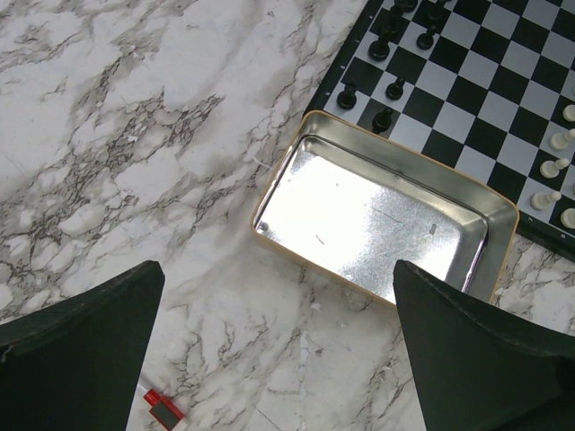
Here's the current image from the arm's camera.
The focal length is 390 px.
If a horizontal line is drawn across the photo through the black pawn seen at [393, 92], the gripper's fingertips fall below it.
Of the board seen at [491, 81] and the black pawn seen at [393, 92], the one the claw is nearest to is the black pawn.
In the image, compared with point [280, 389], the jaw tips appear higher.
